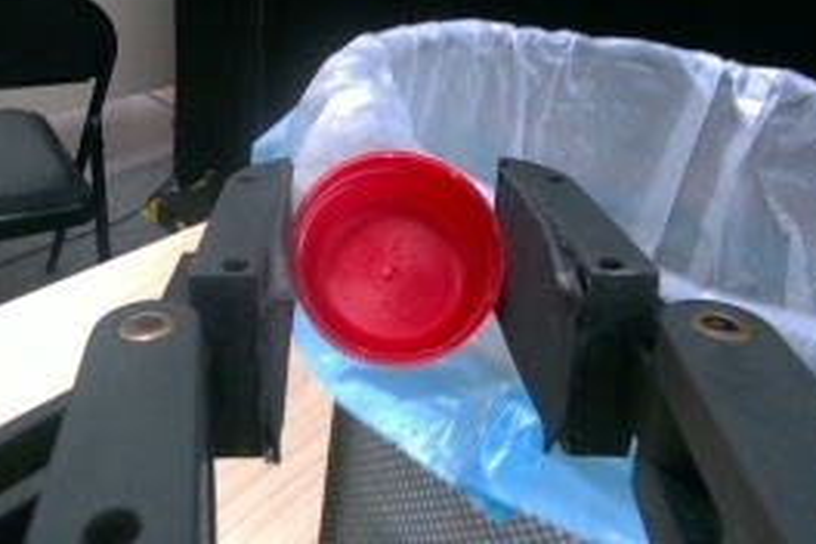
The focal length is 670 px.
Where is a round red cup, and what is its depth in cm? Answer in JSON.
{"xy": [397, 242], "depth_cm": 10.6}
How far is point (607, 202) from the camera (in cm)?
34.4
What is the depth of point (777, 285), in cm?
30.2
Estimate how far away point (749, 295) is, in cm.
31.2
